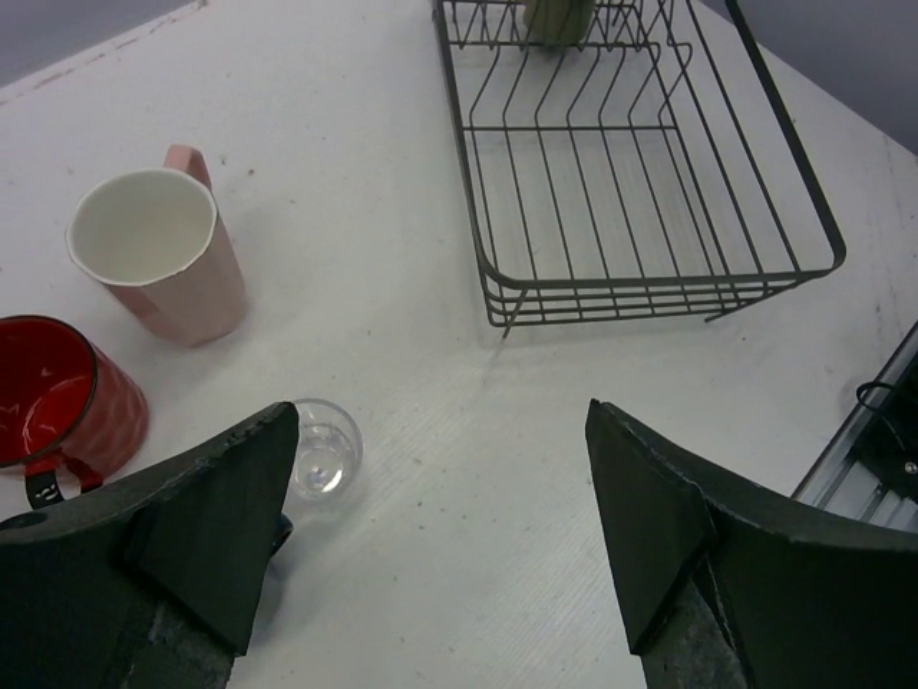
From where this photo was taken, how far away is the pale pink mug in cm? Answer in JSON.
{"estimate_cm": 35.4}
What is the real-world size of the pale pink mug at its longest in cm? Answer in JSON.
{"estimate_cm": 11.2}
